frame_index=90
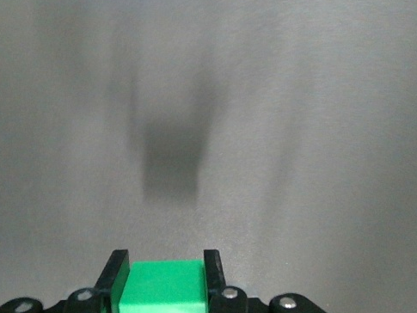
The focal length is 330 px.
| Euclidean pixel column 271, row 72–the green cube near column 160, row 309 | 5.6 inches. |
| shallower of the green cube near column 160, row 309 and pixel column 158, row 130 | The green cube near column 160, row 309. |
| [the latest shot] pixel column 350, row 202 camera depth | 8.7 inches. |
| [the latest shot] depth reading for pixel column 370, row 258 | 9.1 inches. |
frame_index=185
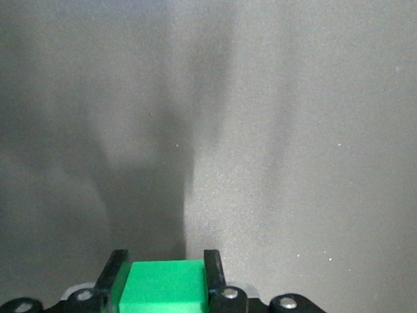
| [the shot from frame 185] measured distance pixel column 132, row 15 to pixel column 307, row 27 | 3.4 inches. |
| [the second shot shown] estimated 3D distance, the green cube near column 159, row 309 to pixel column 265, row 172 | 3.9 inches. |
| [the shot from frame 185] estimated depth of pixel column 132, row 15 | 6.2 inches. |
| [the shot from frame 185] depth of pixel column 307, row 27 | 6.7 inches. |
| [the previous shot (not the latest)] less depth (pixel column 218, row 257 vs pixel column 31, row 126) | Pixel column 218, row 257. |
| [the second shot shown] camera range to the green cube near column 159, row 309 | 4.9 inches. |
